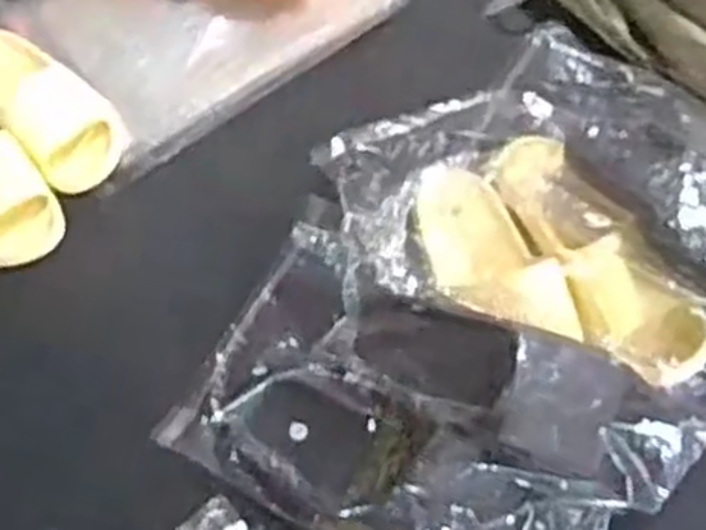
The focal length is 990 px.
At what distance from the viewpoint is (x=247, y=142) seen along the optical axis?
0.996 meters

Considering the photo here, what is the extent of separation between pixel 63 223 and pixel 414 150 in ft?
1.161

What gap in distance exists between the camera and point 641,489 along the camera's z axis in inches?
31.13

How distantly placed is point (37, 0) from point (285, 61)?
30.6 centimetres

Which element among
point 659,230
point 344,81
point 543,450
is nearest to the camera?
point 543,450

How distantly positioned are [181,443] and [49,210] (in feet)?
0.912

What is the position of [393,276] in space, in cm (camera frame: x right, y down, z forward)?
(3.6, 1.0, 92.7)

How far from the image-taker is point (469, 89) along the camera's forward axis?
1.046 m

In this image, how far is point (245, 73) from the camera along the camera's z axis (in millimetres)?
1040

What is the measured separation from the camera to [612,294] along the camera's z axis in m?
0.882

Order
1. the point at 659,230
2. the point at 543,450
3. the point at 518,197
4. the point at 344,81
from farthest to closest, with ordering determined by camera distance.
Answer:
the point at 344,81 > the point at 518,197 > the point at 659,230 > the point at 543,450

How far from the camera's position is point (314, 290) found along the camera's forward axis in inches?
35.36

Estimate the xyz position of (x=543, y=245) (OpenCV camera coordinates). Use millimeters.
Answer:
(171, -17, 923)

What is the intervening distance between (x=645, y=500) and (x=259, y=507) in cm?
30.0

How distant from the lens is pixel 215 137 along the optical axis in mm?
1005

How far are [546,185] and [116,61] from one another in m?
0.468

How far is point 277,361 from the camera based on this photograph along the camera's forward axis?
87.9 centimetres

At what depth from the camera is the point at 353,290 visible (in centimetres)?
85.9

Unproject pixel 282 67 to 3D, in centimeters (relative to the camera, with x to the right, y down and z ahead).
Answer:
(-7.6, -21.0, 104.8)

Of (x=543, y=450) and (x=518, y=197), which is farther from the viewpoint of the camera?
(x=518, y=197)

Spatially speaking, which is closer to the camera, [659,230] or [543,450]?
[543,450]

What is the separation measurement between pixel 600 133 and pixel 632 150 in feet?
0.108
